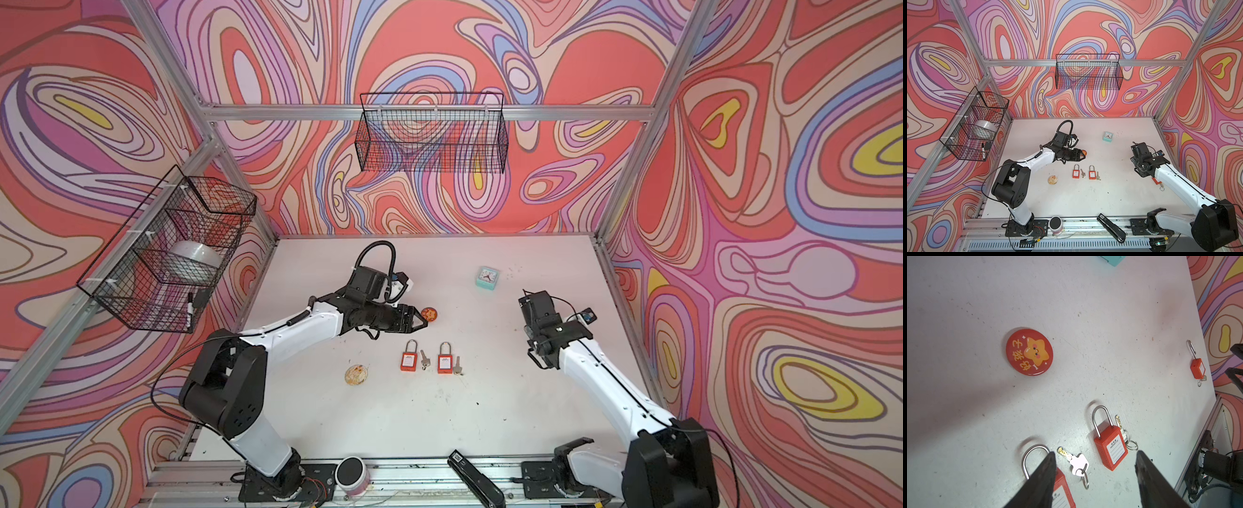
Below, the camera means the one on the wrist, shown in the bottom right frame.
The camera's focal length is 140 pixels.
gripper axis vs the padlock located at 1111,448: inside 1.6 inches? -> No.
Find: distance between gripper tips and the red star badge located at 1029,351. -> Roughly 4.9 inches.
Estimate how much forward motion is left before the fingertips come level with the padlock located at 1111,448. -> Roughly 3.1 inches.
